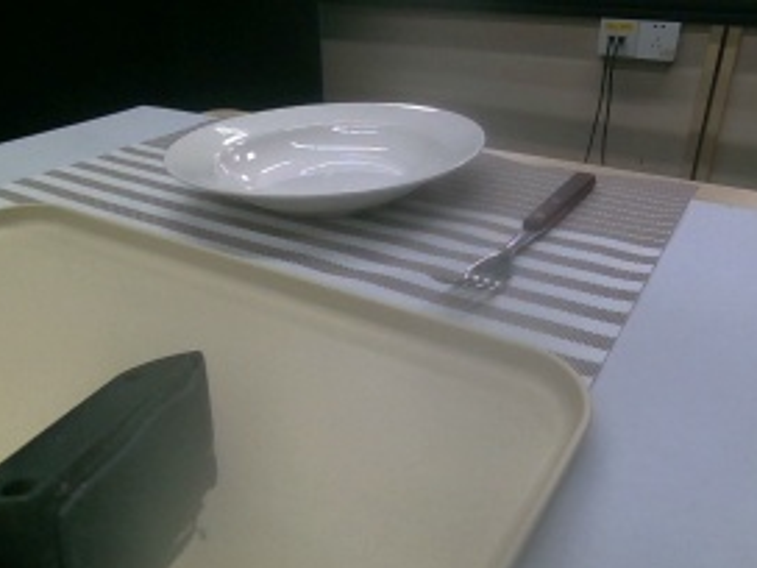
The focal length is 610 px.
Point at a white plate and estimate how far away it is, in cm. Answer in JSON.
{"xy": [318, 160], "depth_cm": 45.7}
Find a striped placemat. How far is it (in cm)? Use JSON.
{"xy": [377, 251], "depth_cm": 34.3}
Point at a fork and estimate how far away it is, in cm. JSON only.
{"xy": [485, 274], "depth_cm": 31.8}
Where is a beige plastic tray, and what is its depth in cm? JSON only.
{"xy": [402, 424], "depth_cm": 21.5}
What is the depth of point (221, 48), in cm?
109.2
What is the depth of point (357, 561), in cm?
16.8
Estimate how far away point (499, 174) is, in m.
0.452
